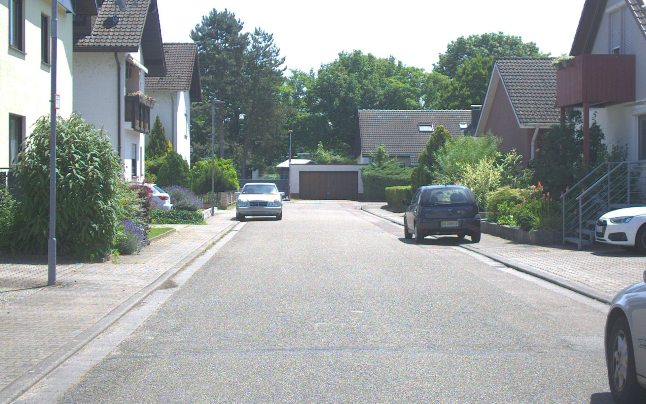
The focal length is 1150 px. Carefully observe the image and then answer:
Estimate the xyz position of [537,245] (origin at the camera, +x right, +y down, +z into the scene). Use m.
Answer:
(4.81, 1.06, 25.67)

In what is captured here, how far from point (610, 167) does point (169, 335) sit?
698 inches

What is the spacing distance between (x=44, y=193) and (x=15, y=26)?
256 inches

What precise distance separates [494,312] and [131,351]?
4595mm

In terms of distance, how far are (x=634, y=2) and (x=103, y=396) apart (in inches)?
942

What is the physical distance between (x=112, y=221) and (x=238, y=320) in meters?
8.65

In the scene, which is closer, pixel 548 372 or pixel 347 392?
pixel 347 392

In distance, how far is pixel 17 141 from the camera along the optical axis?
84.2 ft

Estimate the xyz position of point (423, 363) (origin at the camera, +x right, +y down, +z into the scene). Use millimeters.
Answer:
(829, 1332, 9339)

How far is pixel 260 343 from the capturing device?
10755 millimetres

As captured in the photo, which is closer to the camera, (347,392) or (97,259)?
(347,392)

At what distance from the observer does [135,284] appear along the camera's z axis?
54.4 feet

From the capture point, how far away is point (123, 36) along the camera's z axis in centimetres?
4372

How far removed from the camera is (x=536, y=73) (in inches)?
1803

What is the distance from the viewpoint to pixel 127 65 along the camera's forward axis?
43774 mm

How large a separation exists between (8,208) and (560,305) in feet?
39.7

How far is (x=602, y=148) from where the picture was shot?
28581 millimetres

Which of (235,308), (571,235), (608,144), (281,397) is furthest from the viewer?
(608,144)

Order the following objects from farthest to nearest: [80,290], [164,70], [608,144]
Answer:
[164,70]
[608,144]
[80,290]

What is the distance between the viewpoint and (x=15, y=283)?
637 inches

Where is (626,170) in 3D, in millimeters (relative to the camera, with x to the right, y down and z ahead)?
(7223, -632, 27250)

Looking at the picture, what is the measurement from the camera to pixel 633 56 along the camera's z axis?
28273 mm

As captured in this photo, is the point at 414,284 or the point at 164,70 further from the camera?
the point at 164,70
